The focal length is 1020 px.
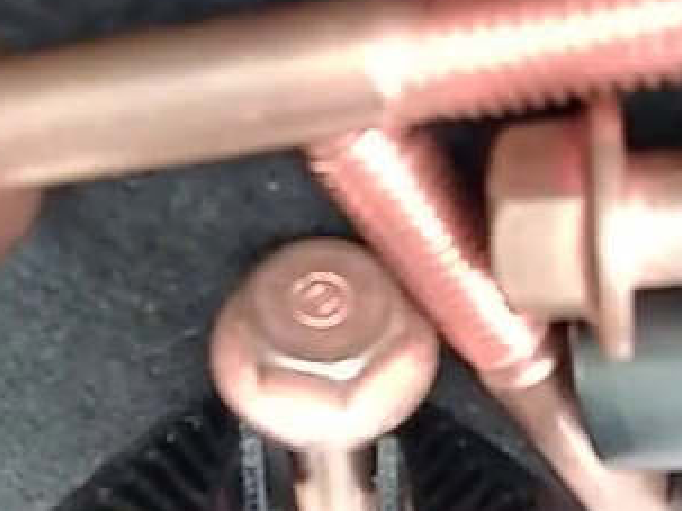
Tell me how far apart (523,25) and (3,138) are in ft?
0.14

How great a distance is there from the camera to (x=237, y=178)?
9.9cm

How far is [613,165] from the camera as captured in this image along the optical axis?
0.249 ft

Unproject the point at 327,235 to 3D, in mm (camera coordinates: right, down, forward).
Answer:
(-1, -2, 100)

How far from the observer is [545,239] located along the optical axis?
0.08 meters

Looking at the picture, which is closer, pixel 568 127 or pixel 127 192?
pixel 568 127

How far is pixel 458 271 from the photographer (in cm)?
9.0

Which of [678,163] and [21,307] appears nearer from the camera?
[678,163]

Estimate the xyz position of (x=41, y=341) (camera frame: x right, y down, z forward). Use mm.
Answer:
(-37, 11, 129)

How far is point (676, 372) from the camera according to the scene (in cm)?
8.5

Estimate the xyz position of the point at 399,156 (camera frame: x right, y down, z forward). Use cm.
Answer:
(0.5, -0.8, 8.3)

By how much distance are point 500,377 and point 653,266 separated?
25mm

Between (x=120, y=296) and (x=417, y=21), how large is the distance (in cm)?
5.8

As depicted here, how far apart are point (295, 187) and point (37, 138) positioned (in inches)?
0.96

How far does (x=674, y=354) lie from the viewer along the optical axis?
0.09 metres

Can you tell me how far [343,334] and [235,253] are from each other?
0.053 ft

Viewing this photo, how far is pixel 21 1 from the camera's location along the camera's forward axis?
0.09 meters

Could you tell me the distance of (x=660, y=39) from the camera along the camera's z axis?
0.07 metres

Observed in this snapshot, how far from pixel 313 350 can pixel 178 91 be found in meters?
0.03

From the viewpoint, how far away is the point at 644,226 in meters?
0.08
